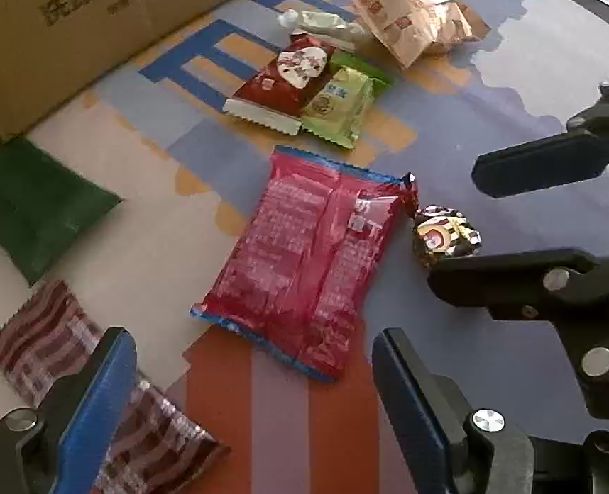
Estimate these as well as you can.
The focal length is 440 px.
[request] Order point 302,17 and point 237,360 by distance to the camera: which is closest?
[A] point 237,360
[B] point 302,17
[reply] A
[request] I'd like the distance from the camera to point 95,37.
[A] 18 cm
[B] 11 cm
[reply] A
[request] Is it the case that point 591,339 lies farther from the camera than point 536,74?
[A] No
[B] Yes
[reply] A
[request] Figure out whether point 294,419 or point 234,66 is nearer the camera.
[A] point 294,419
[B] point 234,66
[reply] A
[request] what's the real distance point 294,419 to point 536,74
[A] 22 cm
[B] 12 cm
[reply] A
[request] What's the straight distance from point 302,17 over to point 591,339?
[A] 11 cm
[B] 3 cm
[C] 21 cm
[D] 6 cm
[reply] C
